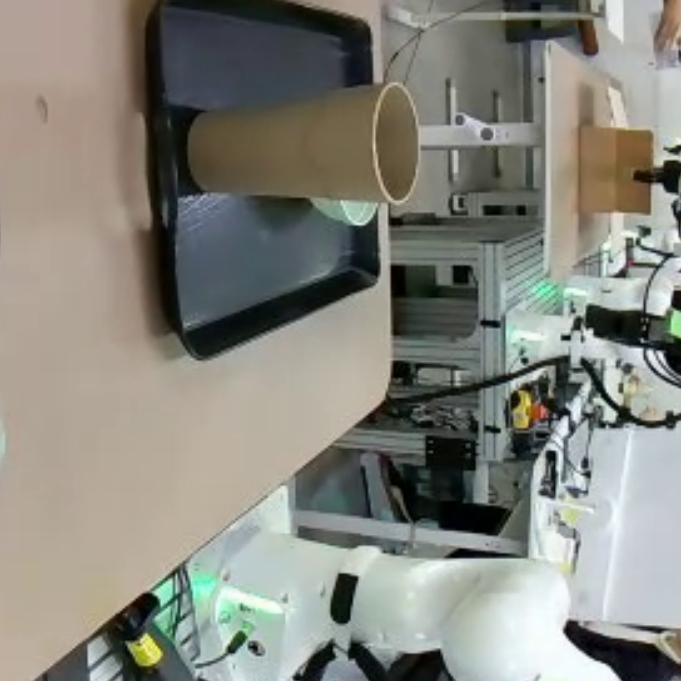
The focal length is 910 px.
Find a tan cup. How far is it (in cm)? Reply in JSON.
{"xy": [341, 143], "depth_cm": 58.7}
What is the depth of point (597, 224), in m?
2.83
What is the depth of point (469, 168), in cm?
462.4
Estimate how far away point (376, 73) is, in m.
0.92
